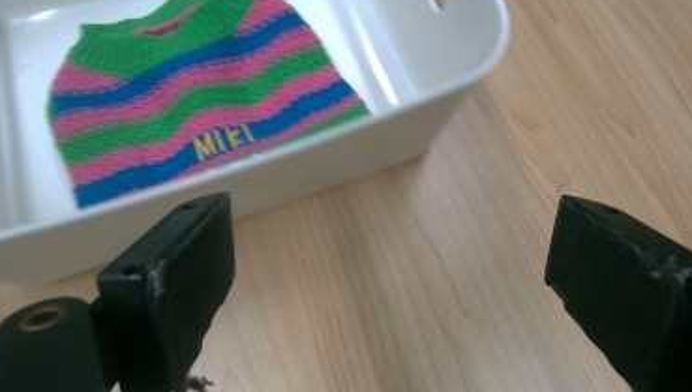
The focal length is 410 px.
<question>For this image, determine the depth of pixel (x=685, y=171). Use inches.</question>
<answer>Depth: 10.1 inches.</answer>
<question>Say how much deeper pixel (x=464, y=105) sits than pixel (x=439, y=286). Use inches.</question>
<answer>1.5 inches behind.</answer>
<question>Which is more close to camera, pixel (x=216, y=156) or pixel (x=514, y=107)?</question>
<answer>The closer one is pixel (x=216, y=156).</answer>
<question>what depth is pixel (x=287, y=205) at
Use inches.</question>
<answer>9.2 inches or so.</answer>
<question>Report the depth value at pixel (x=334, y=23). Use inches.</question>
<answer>It's roughly 10.7 inches from the lens.</answer>
